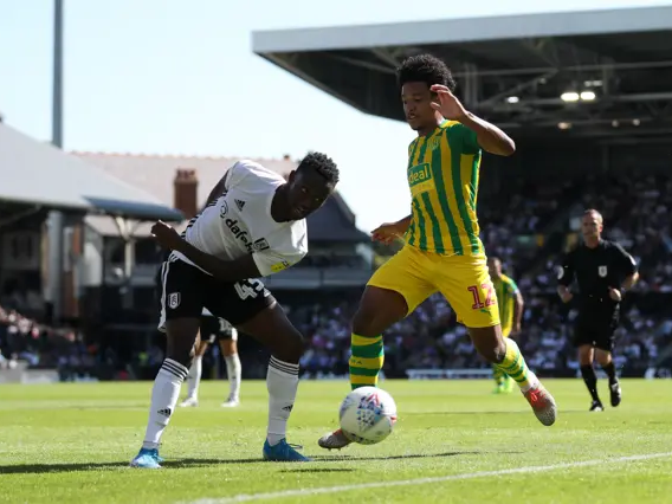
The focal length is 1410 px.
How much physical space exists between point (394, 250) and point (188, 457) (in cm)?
4518

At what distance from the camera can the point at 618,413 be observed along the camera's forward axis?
50.3 ft

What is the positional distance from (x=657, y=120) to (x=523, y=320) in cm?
874

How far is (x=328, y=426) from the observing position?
1338 centimetres

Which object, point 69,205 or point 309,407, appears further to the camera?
point 69,205

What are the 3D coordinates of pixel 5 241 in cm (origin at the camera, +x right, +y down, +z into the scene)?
(-1368, -42, 5820)

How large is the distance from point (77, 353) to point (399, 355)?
10.3 metres

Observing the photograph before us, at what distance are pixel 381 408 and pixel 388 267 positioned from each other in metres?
1.54

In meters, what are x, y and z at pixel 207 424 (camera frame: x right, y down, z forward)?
(-1.27, 1.71, 13.95)

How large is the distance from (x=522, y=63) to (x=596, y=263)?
2831cm

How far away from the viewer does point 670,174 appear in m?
49.0

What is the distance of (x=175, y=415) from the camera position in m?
15.7

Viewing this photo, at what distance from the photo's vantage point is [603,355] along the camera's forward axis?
16.4m

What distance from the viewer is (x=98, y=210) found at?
47.8 metres

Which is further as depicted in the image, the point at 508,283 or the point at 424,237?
the point at 508,283

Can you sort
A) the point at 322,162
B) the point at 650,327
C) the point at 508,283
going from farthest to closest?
the point at 650,327
the point at 508,283
the point at 322,162

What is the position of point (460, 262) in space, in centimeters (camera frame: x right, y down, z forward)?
(85, 7, 956)

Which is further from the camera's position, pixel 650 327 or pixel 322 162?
pixel 650 327

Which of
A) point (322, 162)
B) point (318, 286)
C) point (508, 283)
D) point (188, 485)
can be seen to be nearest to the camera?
point (188, 485)

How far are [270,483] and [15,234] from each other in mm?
52743

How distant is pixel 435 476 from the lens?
24.4ft

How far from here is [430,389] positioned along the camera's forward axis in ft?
91.4

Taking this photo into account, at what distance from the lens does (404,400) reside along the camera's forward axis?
21.4 m
